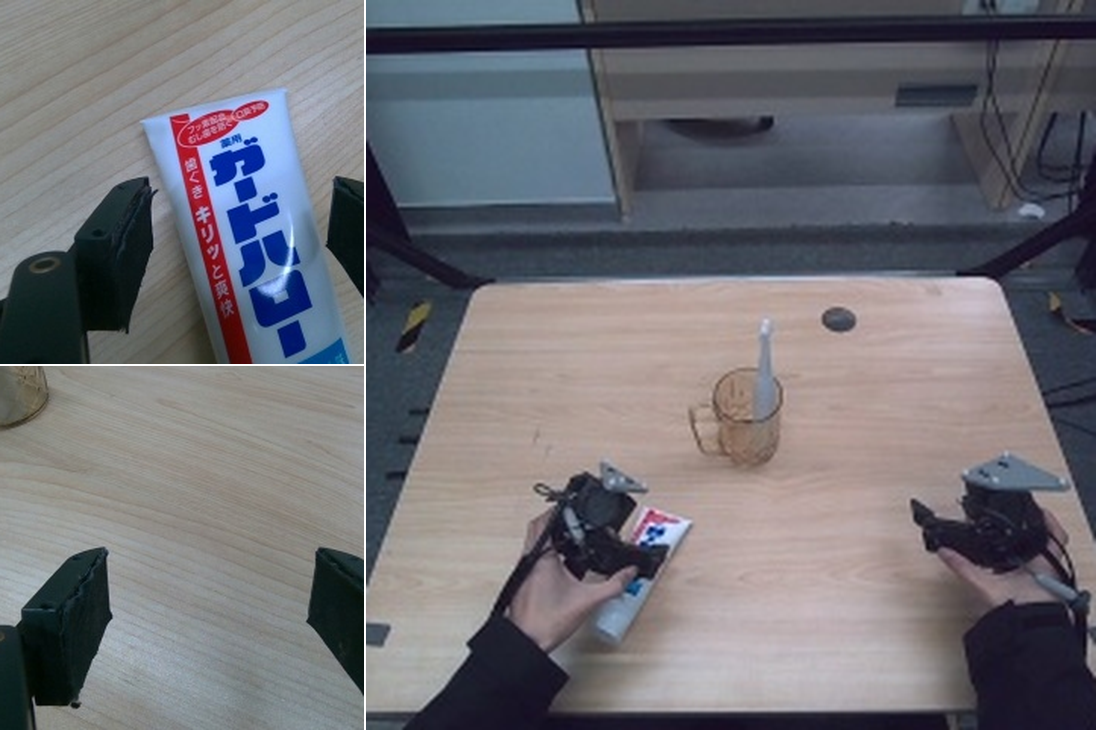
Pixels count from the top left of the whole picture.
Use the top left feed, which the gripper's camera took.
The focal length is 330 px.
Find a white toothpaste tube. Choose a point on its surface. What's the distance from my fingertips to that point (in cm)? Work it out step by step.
Where the fingertips would meet: pixel (236, 200), depth ≈ 11.2 cm
White toothpaste tube: pixel (248, 228), depth ≈ 10.7 cm
Ahead = object depth - fingertip depth = 10.7 - 11.2 = -0.5 cm
Right of the fingertips ≈ 0.3 cm
Down from the fingertips ≈ 0.9 cm
Total distance = √(ahead² + right² + down²) = √((-0.5)² + 0.3² + 0.9²) = 1.1 cm
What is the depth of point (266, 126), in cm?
12.2
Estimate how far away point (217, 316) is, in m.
0.101
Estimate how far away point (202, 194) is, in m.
0.113
